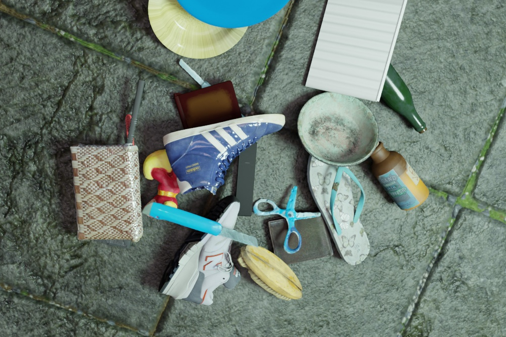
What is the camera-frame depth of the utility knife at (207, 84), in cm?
89.6
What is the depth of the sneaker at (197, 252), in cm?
90.8
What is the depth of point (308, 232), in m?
0.930
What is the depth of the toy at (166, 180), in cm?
89.1
